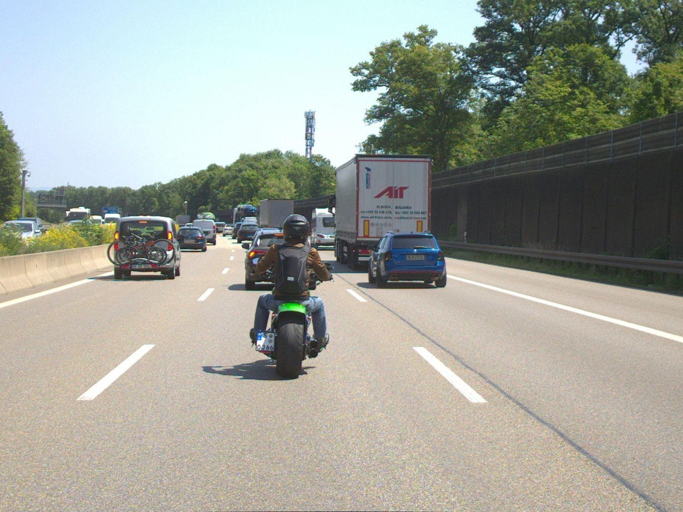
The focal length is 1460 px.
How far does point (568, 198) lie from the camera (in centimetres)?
5991

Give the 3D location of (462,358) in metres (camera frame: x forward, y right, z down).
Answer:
(17.36, 1.43, 1.20)

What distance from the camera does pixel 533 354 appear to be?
59.0 ft

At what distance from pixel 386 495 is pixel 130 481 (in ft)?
4.99

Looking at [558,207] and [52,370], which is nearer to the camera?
[52,370]

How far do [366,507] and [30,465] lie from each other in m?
2.42

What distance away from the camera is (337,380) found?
1457 centimetres

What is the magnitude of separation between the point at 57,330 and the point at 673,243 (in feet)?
87.7

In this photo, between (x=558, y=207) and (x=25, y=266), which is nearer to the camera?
(x=25, y=266)

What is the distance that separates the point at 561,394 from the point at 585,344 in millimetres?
5761

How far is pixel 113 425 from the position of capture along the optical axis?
11.2 m

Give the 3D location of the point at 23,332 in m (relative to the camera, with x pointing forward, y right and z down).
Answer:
(20.72, -4.52, 1.08)

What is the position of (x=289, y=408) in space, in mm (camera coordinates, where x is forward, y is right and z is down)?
(12291, -437, 1279)

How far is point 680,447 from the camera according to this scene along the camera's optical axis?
10.3m

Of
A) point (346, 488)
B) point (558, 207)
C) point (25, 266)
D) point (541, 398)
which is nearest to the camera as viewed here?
point (346, 488)

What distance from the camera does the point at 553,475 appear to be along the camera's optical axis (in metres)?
9.09

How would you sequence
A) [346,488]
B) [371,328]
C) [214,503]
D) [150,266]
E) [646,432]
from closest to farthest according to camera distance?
[214,503], [346,488], [646,432], [371,328], [150,266]

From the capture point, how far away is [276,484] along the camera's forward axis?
8.64 metres

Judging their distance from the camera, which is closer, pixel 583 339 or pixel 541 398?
pixel 541 398

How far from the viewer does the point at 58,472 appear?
8.99m

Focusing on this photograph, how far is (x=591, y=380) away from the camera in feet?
48.9

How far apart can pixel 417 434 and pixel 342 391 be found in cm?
304

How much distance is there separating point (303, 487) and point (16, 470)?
187 cm
